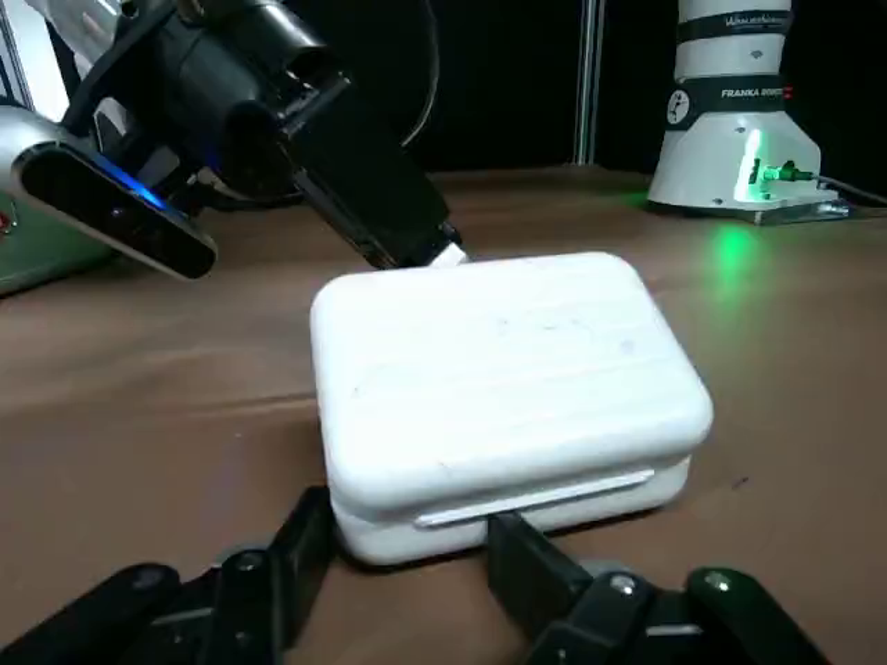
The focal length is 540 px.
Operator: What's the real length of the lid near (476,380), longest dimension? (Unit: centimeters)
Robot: ~10.7 centimeters
